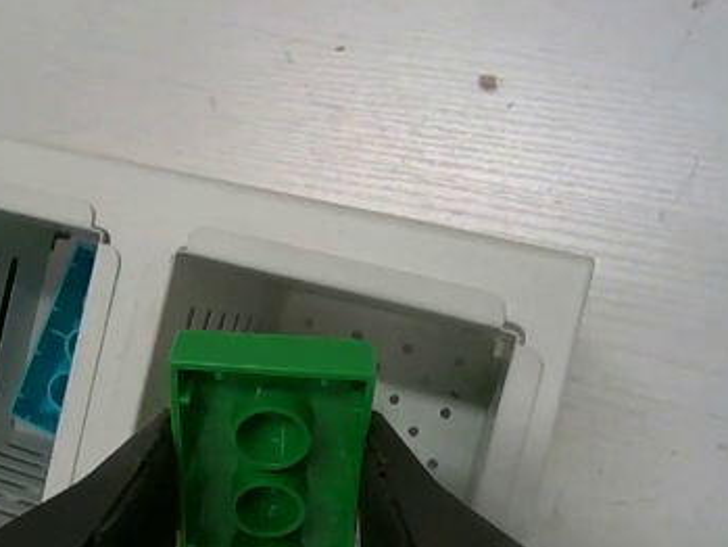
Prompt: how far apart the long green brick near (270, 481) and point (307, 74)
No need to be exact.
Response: around 210 mm

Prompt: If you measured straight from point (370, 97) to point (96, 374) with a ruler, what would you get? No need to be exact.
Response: around 168 mm

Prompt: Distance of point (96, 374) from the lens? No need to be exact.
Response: around 176 mm

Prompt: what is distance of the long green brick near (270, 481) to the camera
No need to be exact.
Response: around 131 mm

